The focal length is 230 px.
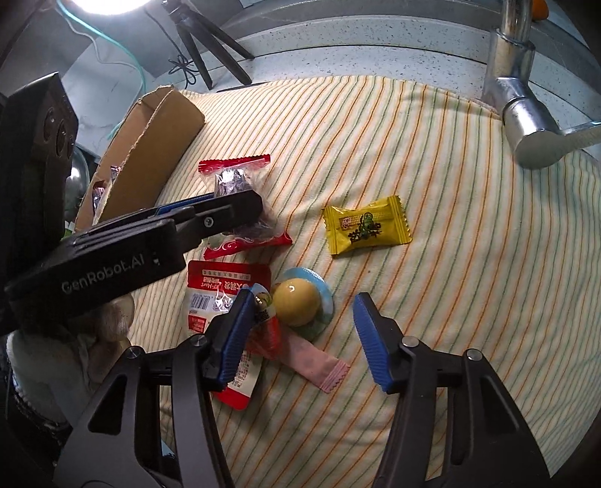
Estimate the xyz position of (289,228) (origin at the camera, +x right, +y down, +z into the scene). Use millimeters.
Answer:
(-8, -6, 150)

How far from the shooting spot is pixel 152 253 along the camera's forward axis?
0.064m

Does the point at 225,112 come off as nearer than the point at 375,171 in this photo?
No

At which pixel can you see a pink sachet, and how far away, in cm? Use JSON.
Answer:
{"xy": [316, 363], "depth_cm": 12.0}

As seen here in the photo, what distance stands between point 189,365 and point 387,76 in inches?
11.82

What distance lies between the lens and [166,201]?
220 mm

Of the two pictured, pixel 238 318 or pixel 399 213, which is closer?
pixel 238 318

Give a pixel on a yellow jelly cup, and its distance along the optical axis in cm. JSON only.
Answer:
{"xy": [297, 303], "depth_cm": 11.9}

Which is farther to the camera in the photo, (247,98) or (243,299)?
(247,98)

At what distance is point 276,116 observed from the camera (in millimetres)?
195

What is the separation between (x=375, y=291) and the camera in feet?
0.394

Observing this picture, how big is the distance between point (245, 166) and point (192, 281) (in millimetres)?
98

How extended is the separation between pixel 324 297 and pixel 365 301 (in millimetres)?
28

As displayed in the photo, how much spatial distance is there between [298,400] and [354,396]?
0.116 feet

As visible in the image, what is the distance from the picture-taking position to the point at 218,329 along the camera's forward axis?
82 millimetres

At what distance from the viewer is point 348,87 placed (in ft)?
0.578

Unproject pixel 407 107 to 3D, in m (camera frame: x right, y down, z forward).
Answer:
(0.081, -0.100, 0.144)

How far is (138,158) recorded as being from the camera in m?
0.185

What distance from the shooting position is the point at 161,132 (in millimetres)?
194

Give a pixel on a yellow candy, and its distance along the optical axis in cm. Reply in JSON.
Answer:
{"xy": [365, 226], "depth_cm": 12.3}
